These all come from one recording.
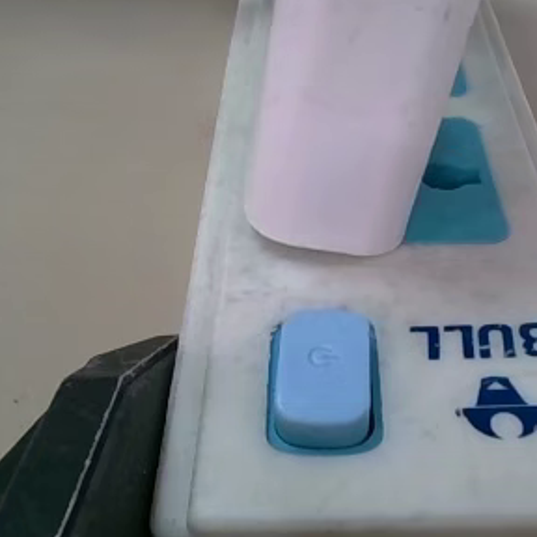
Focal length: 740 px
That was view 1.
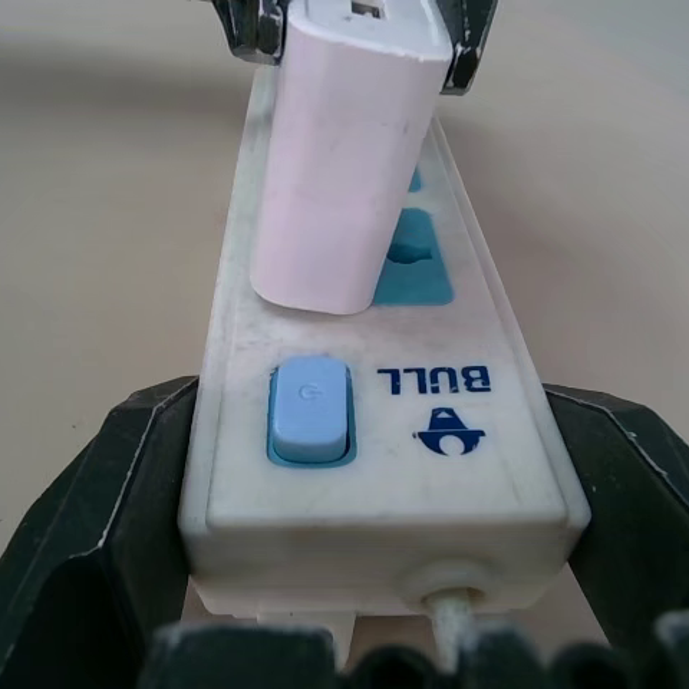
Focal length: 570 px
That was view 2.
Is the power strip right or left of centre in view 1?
right
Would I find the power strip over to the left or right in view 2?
right
